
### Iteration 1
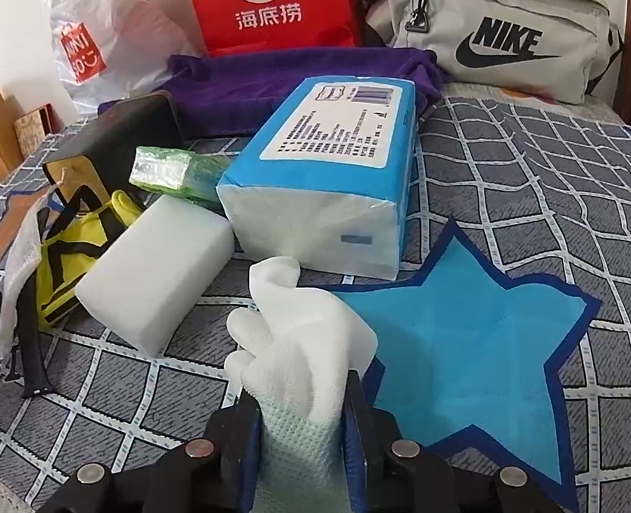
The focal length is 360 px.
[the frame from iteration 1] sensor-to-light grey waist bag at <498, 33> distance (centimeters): 34

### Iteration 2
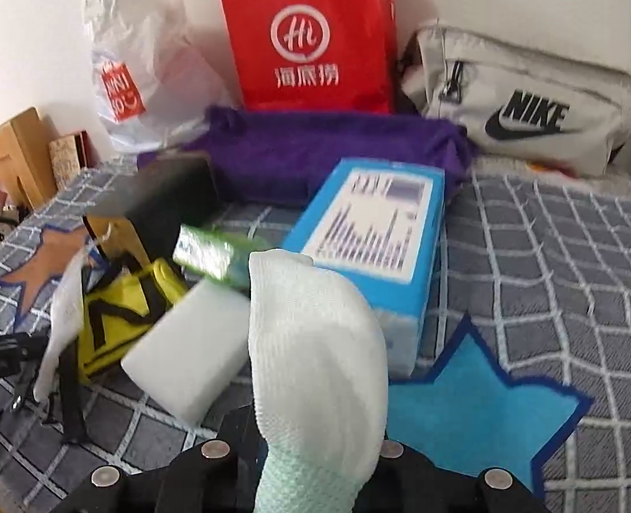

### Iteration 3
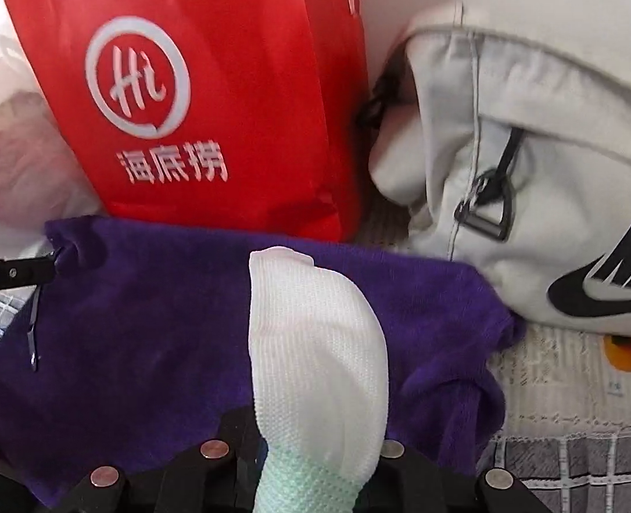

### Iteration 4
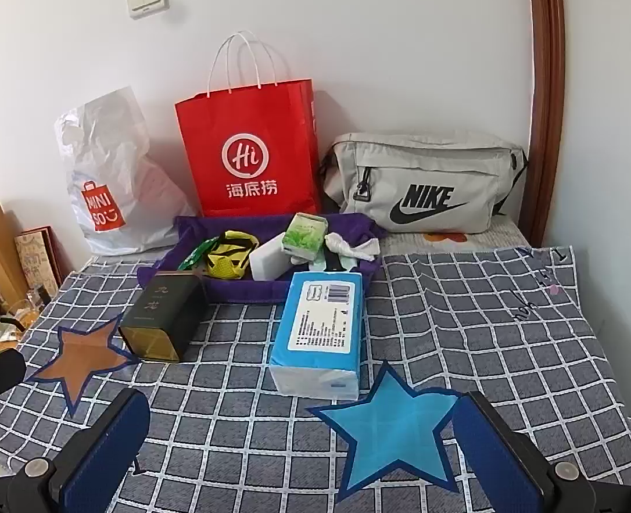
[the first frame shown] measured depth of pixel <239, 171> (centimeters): 17
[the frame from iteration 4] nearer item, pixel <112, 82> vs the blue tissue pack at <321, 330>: blue tissue pack at <321, 330>
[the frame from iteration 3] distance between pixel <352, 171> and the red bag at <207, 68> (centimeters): 12
